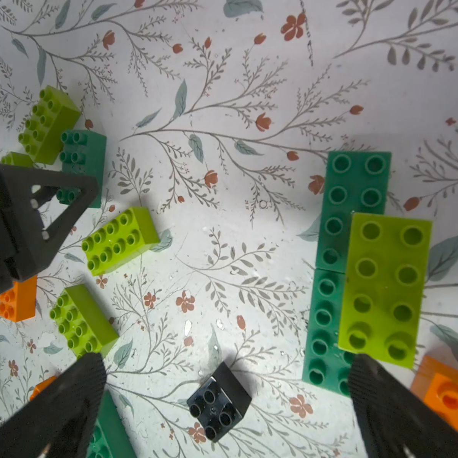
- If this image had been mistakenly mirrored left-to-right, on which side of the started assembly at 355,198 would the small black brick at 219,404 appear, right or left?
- Right
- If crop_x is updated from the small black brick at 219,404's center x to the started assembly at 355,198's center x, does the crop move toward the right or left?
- Right
